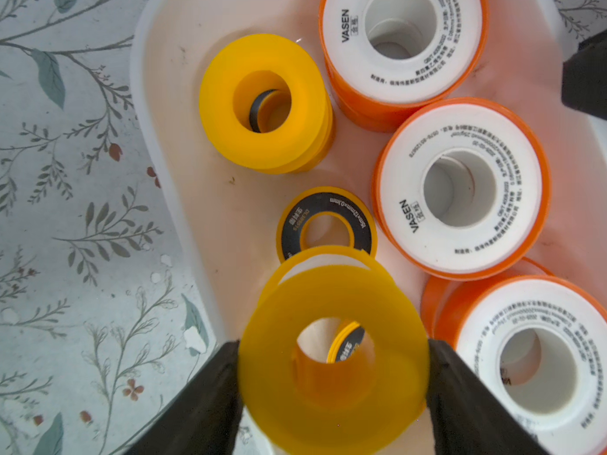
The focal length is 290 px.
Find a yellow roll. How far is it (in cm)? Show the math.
Location: (261, 63)
Edges: (203, 126), (324, 87)
Size in the image = √((324 − 203)² + (126 − 87)²) = 127 px
True size ≈ 5.7 cm
Depth = focal length × true size / size in the image = 290 × 5.7 / 127 = 13.0 cm
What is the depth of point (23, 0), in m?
0.185
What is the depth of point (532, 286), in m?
0.122
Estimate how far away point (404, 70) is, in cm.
12.9
